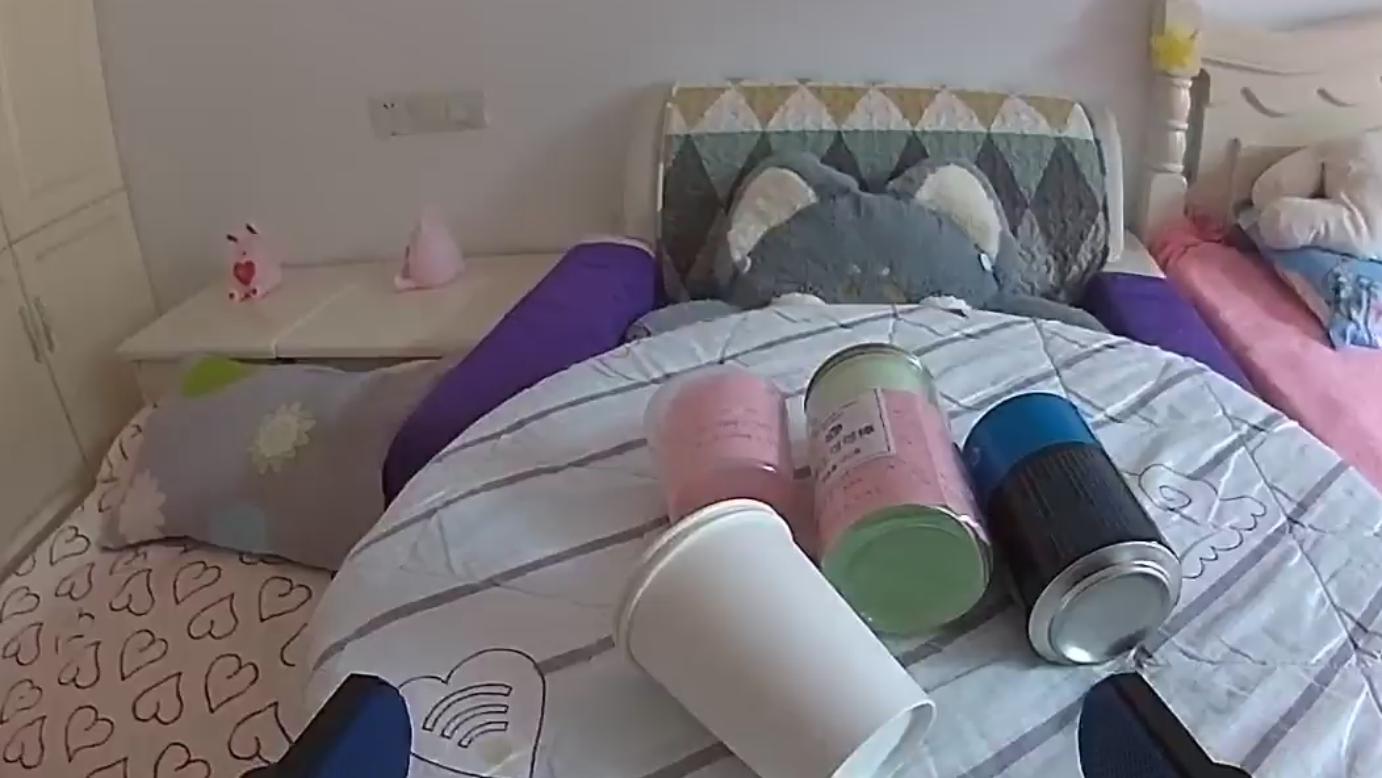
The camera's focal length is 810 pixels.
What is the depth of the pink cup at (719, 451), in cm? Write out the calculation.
Actual size ≈ 5.9 cm
Endpoints: (654, 462), (789, 440)
Apparent size = √((789 − 654)² + (462 − 440)²) = 137 px
Depth = focal length × actual size ÷ apparent size = 810 × 5.9 ÷ 137 = 34.9 cm
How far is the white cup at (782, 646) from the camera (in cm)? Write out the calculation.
Actual size ≈ 5.8 cm
Endpoints: (708, 728), (834, 590)
Apparent size = √((834 − 708)² + (728 − 590)²) = 187 px
Depth = focal length × actual size ÷ apparent size = 810 × 5.8 ÷ 187 = 25.1 cm
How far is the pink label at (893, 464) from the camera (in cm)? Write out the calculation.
Actual size ≈ 5.7 cm
Endpoints: (814, 473), (958, 458)
Apparent size = √((958 − 814)² + (473 − 458)²) = 145 px
Depth = focal length × actual size ÷ apparent size = 810 × 5.7 ÷ 145 = 31.8 cm
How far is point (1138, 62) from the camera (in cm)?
108.8
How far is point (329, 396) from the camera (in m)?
1.055
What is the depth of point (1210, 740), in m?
0.242
